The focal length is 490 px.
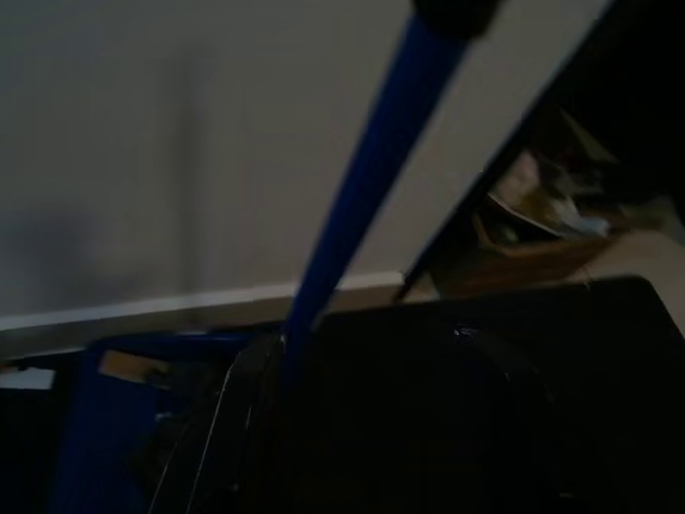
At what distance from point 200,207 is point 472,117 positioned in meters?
0.29

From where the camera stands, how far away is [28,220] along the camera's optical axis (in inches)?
17.31

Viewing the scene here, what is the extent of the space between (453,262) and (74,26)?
2.043 ft

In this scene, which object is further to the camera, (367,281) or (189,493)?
(367,281)

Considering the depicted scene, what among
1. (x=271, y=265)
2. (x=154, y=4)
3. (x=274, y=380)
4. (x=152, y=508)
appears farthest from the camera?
(x=271, y=265)

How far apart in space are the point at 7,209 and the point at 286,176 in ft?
0.82

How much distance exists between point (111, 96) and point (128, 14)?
0.07 metres

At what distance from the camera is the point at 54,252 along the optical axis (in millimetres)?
486

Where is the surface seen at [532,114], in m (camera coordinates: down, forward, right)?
(-0.147, 0.509, 0.195)

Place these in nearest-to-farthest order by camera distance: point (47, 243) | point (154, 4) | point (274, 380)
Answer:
point (274, 380), point (154, 4), point (47, 243)

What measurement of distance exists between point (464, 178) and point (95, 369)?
521 millimetres

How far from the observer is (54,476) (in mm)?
562

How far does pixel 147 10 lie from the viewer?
31.6cm

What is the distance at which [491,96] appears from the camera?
0.47 metres

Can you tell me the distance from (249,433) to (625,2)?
0.48 metres

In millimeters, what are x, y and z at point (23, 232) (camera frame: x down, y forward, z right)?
(-23, 451, -300)

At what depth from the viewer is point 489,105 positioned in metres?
0.48

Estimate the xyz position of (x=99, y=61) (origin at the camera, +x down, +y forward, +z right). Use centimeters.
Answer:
(-13.6, 33.5, -16.9)

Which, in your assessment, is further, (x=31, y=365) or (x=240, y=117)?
(x=31, y=365)

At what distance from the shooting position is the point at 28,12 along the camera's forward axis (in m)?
0.30

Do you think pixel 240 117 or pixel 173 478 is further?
pixel 240 117

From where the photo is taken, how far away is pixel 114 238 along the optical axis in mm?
495

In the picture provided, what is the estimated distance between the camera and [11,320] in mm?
562
